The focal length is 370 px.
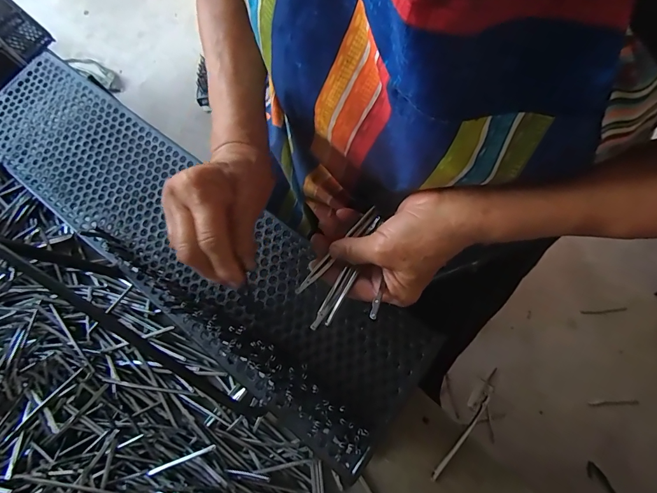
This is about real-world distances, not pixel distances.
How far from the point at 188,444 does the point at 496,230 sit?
37.4 centimetres

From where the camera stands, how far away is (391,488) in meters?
0.38

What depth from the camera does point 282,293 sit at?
35.2 centimetres

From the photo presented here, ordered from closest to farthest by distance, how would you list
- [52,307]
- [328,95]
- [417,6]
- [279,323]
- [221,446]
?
[417,6], [328,95], [279,323], [221,446], [52,307]

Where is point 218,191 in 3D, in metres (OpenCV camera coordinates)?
(-0.078, -0.040, 0.258)

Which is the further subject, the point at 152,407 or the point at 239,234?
the point at 152,407

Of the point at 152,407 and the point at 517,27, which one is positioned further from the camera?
the point at 152,407

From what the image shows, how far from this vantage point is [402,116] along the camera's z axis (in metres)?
0.21

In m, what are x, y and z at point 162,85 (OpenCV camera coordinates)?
(-0.564, -0.546, 1.217)

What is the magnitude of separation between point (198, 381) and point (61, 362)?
0.527ft

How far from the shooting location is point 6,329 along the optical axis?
0.43m

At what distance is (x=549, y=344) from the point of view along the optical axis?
895 millimetres

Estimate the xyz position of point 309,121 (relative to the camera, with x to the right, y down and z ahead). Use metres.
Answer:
(-0.016, -0.104, 0.301)

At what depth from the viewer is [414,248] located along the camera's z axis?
10.40 inches

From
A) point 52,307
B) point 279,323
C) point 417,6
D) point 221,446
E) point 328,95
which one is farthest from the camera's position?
point 52,307

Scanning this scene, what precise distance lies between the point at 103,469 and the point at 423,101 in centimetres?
43.5

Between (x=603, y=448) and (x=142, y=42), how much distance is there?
1799 mm

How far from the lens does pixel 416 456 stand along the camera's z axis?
384 mm

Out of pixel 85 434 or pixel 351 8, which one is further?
pixel 85 434

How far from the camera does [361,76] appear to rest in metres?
0.24

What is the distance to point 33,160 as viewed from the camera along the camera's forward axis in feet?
1.41

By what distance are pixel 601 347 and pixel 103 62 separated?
1.76 meters

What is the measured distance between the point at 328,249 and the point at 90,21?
5.367 ft
